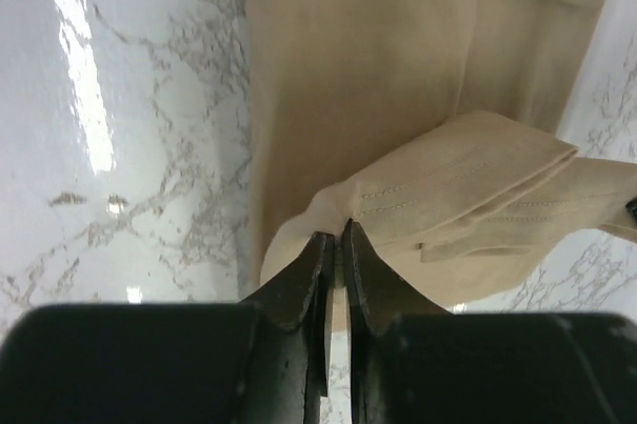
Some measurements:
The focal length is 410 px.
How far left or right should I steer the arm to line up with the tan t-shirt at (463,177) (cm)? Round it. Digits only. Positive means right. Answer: +5
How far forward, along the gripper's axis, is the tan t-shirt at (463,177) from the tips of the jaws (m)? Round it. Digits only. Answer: 0.03
